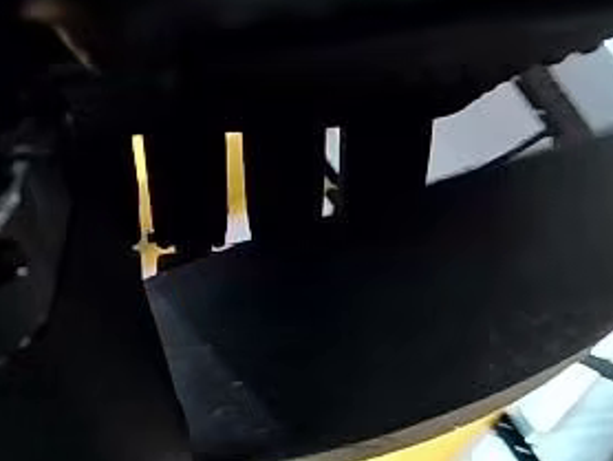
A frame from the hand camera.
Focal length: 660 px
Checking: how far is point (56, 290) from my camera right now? From the viewpoint of this photo, point (56, 290) is 6.2 centimeters away.
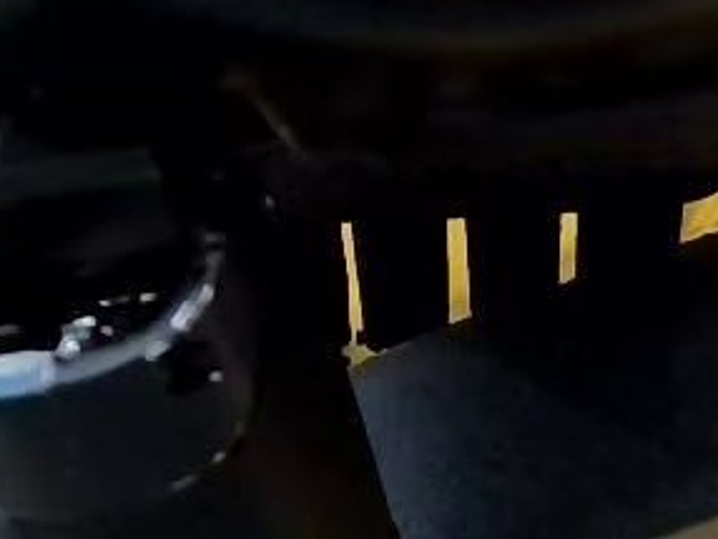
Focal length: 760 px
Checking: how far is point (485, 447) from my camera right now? From the viewpoint of this photo, point (485, 447) is 8.9 centimeters away.
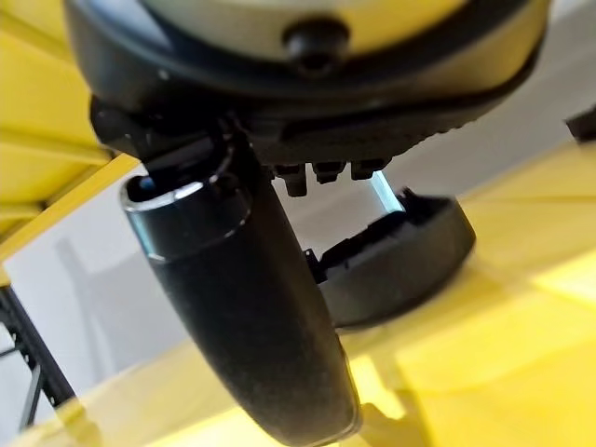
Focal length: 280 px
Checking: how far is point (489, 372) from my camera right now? From the viewpoint of this photo, point (489, 372) is 11.5 centimeters away.
